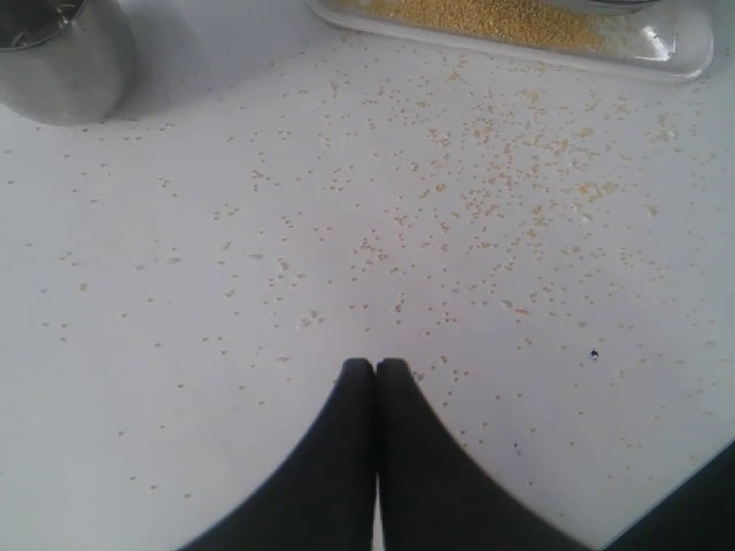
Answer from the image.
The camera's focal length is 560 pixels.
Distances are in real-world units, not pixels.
dist the spot at pixel column 77, row 192 to the spot at pixel column 83, row 383 ... 9.7 centimetres
point-to-point distance the spot at pixel column 186, row 211–the spot at pixel column 376, row 229 ... 10.1 centimetres
depth to the spot at pixel column 441, row 66 ... 34.3 centimetres
the spot at pixel column 623, row 432 camera distance ... 28.6 centimetres
the spot at pixel column 334, row 272 distance to camera ... 29.8 centimetres
viewer distance to the spot at pixel column 83, row 383 ... 26.8 centimetres
the spot at pixel column 376, row 229 camera range ... 30.8 centimetres
the spot at pixel column 77, row 192 z distance from camera ... 29.4 centimetres
